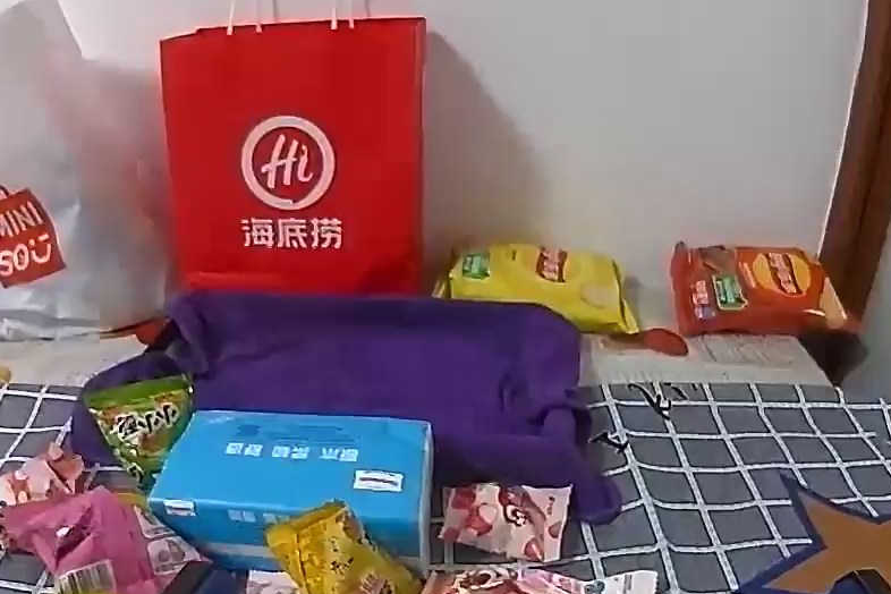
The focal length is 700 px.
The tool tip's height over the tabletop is 0.203 meters.
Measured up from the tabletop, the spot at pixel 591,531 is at 0.000 meters.
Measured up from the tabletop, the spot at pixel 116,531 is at 0.054 meters.
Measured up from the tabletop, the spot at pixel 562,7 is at 0.287 meters.
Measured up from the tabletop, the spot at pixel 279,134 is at 0.177 meters.
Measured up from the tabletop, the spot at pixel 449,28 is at 0.261 meters.
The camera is 0.301 meters above the tabletop.
